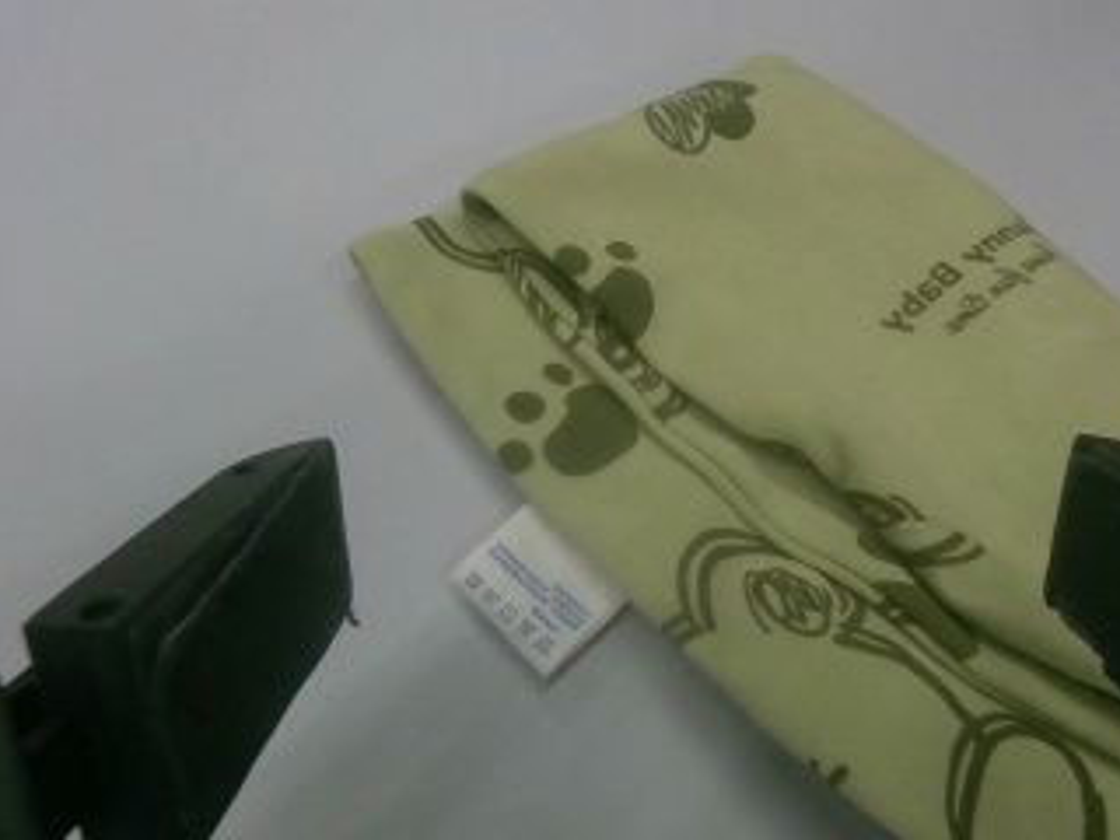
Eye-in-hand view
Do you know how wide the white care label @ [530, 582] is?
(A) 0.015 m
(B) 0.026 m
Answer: B
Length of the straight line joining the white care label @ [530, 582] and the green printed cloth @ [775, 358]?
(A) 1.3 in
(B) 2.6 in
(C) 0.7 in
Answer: B
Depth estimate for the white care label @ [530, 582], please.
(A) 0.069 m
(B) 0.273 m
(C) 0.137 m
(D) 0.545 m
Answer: C
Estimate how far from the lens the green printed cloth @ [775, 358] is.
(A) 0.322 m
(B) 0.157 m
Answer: B
